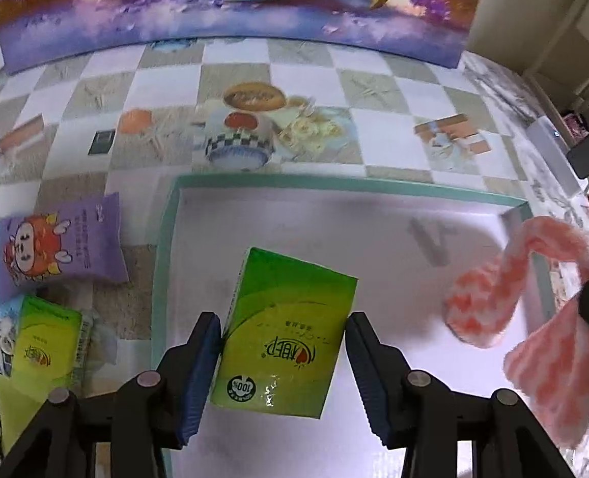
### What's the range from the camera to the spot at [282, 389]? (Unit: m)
0.106

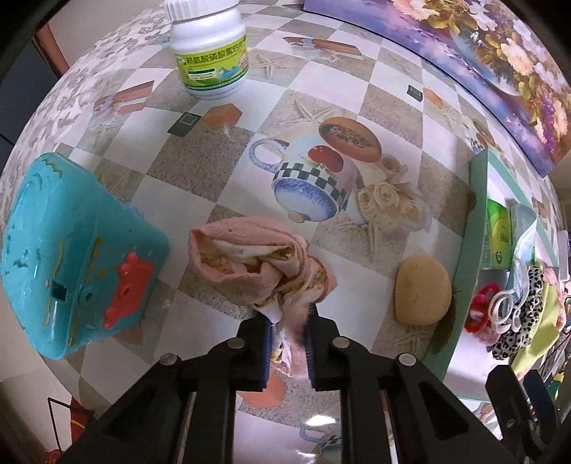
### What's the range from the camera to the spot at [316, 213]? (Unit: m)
0.140

